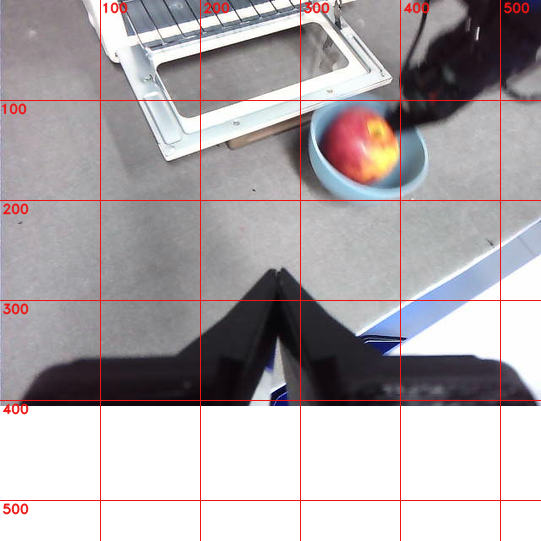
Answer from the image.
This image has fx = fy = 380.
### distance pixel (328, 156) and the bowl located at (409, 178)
I'd say 3.4 in.

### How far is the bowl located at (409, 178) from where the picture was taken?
Roughly 15.9 in.

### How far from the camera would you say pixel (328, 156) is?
Maybe 16.1 in.

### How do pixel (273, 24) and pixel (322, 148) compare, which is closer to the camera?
Pixel (322, 148) is nearer the lens.

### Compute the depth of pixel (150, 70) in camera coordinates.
About 17.2 in from the camera.

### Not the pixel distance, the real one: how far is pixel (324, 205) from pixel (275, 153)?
I'd say 3.4 in.

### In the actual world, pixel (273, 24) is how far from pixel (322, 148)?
Approximately 7.3 in.

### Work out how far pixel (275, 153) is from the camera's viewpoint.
Maybe 17.9 in.

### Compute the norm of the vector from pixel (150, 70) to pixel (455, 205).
They're about 15.1 in apart.

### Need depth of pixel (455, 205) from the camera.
It's 17.8 in away.

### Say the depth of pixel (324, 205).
Maybe 17.0 in.

